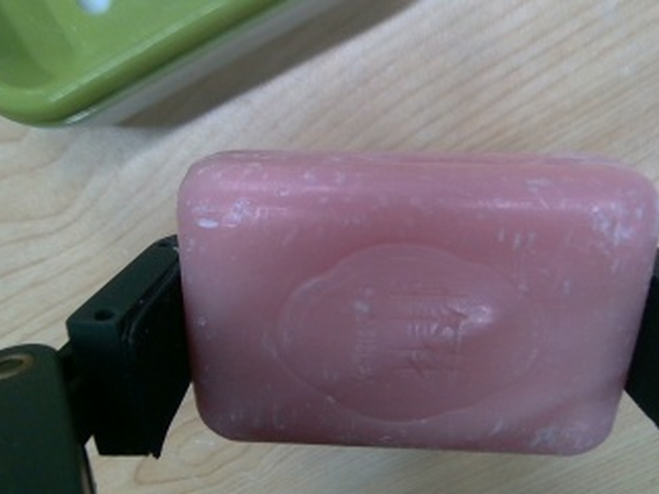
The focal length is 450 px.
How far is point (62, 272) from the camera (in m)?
0.148
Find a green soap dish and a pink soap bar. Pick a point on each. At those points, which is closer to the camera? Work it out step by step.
Green soap dish: at (44, 56), depth ≈ 11.3 cm
Pink soap bar: at (417, 287), depth ≈ 6.9 cm
Depths: 6.9 < 11.3
Answer: pink soap bar
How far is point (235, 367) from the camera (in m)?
0.076
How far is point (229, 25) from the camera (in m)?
0.097
